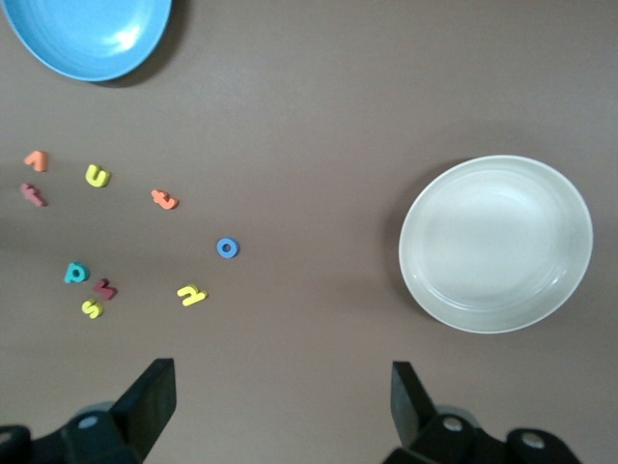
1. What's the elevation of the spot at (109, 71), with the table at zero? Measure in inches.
0.8 inches
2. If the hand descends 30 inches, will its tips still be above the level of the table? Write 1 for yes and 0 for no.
0
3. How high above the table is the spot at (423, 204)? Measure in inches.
0.6 inches
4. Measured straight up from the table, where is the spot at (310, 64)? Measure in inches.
0.0 inches
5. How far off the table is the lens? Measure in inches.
17.0 inches
